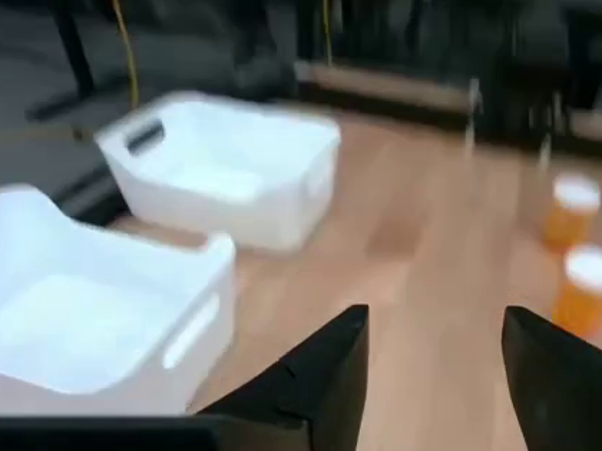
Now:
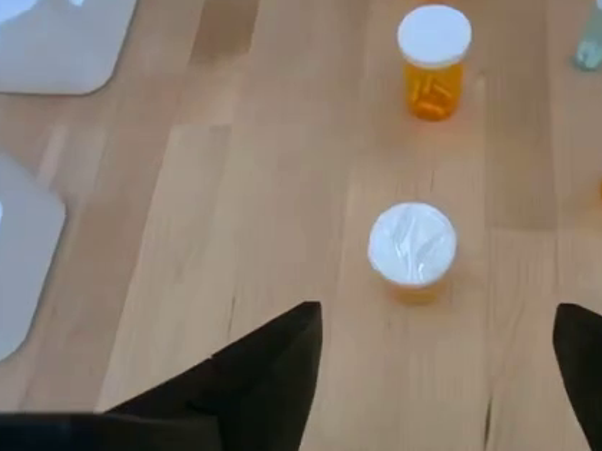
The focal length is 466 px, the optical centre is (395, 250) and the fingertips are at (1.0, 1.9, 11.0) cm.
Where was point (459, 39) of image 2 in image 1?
out of view
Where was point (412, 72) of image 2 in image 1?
[568, 297]
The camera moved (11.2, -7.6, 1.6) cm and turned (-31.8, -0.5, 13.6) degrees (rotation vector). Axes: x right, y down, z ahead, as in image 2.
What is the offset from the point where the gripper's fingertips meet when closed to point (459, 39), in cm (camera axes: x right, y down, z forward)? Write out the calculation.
In image 1: out of view, so can't triangulate
Depth by eye ≈ 28.6 cm
Right of the camera = (x − centre x) × depth ÷ focal length = (459 − 395) × 28.6 ÷ 466 = 3.9 cm
Down from the camera = (y − centre y) × depth ÷ focal length = (39 − 250) × 28.6 ÷ 466 = -12.9 cm
From the fingertips = (right, down, depth) − fingertips = (3.9, -12.9, 28.6) − (1.0, 1.9, 11.0) = (2.9, -14.8, 17.6) cm
Would closing now pinch that exact spot? no
